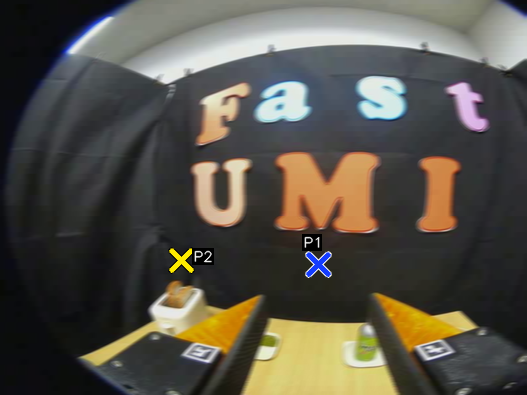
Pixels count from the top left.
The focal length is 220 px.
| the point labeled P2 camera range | 101.9 cm. |
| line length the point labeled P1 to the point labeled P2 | 69.2 cm. |
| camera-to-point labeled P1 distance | 74.1 cm. |
